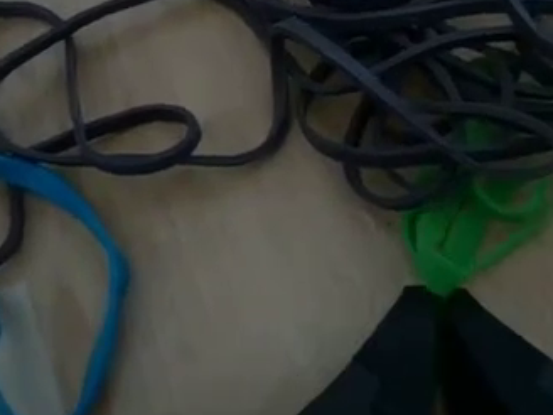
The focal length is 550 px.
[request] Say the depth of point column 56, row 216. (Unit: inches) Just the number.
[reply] 4.9
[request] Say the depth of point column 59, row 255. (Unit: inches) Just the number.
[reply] 4.8
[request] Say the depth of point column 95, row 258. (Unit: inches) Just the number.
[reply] 4.8
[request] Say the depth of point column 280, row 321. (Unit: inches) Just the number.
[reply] 4.3
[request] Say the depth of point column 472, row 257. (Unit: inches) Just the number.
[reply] 4.1
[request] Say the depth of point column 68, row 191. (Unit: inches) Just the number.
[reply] 4.9
